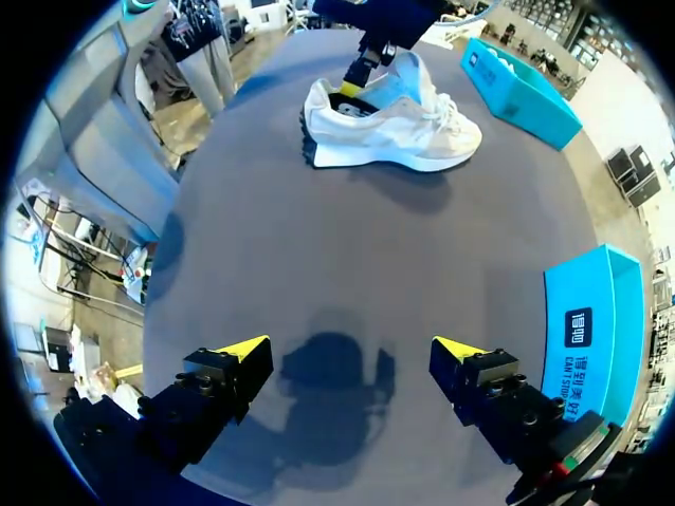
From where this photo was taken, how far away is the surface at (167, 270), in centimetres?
26.3
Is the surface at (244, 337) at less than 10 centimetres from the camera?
No
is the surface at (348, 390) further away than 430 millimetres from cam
No
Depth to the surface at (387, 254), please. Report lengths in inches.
10.5
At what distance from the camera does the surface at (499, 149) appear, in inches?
13.3
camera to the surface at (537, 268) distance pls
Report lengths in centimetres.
25.7
